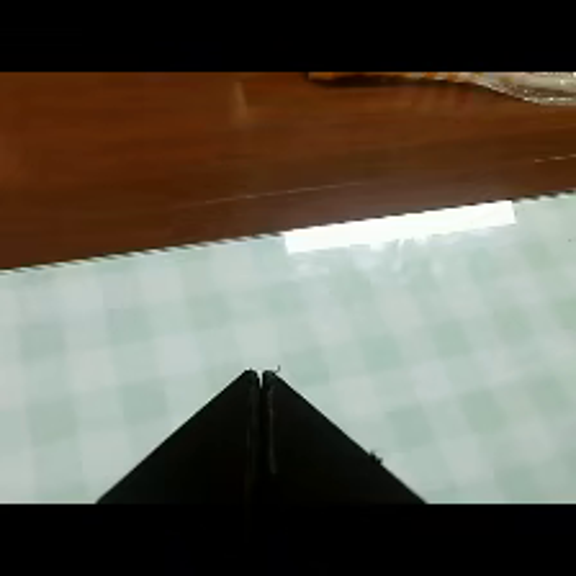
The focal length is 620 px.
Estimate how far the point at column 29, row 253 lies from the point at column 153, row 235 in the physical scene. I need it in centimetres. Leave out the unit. 12.1
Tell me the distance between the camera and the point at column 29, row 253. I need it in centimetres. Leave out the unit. 60.2
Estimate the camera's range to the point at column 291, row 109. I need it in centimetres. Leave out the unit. 76.7
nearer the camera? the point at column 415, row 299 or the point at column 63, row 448 point at column 63, row 448
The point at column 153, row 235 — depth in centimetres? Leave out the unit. 63.7
